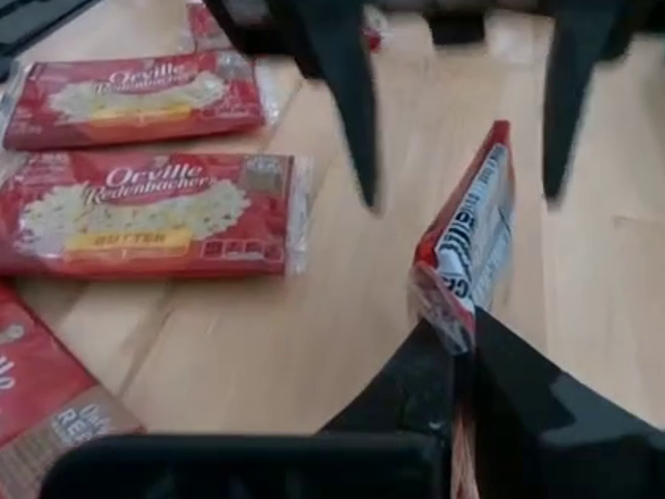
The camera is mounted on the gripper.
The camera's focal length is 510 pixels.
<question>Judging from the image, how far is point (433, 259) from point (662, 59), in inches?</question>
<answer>Around 19.6 inches</answer>
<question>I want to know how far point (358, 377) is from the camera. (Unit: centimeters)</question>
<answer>Around 23.8 centimeters</answer>
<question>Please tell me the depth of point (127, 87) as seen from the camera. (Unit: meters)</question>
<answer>Around 0.385 meters</answer>
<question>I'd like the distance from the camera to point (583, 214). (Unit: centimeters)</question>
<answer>Around 30.9 centimeters</answer>
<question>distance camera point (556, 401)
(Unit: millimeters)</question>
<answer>Around 63 millimeters</answer>
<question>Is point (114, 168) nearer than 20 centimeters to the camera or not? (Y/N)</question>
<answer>N</answer>
